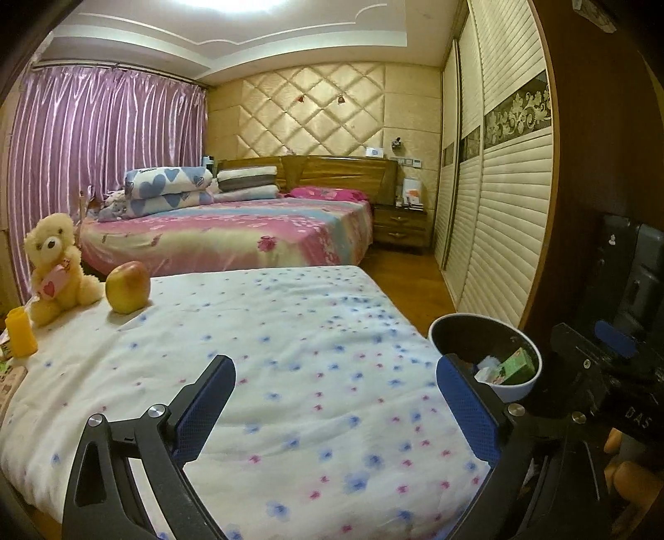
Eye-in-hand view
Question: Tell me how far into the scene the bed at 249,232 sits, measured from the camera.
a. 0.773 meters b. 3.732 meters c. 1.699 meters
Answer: a. 0.773 meters

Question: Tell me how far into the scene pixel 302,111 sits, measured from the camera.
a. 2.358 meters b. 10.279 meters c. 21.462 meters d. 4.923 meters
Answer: a. 2.358 meters

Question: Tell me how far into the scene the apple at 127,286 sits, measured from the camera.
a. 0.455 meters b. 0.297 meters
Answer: b. 0.297 meters

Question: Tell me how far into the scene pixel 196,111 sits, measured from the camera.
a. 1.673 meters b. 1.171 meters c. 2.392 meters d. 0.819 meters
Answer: c. 2.392 meters

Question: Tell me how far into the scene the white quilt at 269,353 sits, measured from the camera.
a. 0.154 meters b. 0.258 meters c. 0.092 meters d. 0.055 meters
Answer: b. 0.258 meters

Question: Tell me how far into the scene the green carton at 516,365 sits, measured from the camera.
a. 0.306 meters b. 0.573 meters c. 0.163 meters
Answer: a. 0.306 meters

